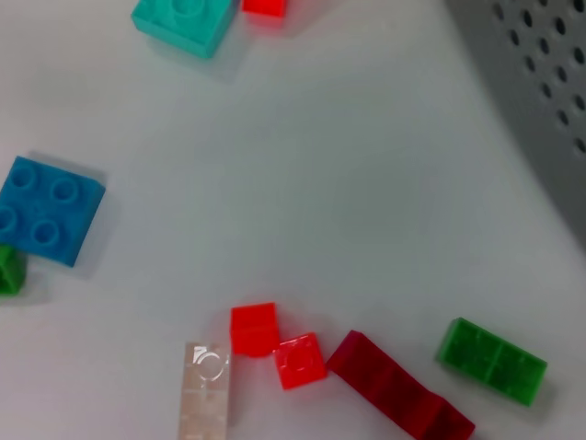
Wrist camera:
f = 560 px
If I'm looking through this camera, how far away is pixel (x=332, y=236)? (in centimeters) Tell me briefly.
Answer:
Around 20.4 cm.
hey which is further back, pixel (x=526, y=396) or pixel (x=484, y=178)
Tell me briefly.
Answer:
Pixel (x=484, y=178).
The blue block at pixel (x=45, y=209) closer than 14 cm to the lens?
Answer:
No
i need the depth for pixel (x=316, y=335)
(in centimeters) Tell me briefly.
Answer:
Looks like 19.5 cm.
Depth to pixel (x=402, y=319), please. (in centimeters) Tell me briefly.
Answer:
That's 19.6 cm.
